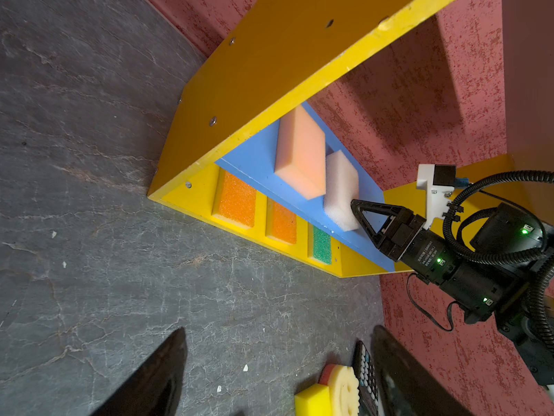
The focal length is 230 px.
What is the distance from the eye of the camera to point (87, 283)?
240mm

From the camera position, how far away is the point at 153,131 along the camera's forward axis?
33.4 cm

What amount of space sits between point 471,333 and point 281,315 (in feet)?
2.064

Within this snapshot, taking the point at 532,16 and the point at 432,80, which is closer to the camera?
the point at 532,16

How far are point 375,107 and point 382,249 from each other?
1.150 feet

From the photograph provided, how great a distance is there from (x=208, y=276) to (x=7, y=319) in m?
0.193

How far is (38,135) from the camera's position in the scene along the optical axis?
0.240 metres

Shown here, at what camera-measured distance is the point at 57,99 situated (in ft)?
0.848

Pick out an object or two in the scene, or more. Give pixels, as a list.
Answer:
- black corrugated cable [525,176]

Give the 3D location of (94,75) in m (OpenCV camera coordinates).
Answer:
(-0.228, -0.155, 0.293)

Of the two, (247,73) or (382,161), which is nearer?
(247,73)

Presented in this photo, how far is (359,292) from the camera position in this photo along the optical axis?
0.700m

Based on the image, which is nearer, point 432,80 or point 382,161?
point 432,80

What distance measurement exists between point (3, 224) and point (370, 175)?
0.780m

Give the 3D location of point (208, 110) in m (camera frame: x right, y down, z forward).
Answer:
(-0.075, -0.101, 0.260)

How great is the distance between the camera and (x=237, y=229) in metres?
0.388

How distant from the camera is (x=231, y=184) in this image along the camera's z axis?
0.378 meters

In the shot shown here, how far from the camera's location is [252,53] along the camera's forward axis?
231 mm
